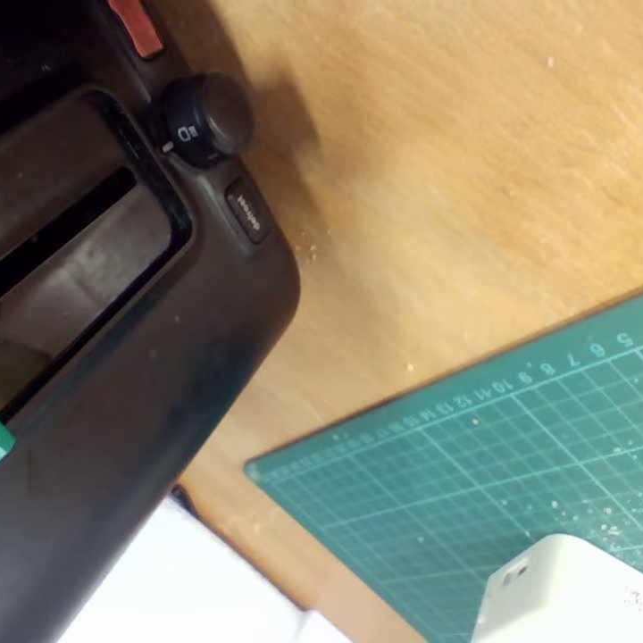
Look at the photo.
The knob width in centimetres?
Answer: 3.8 centimeters.
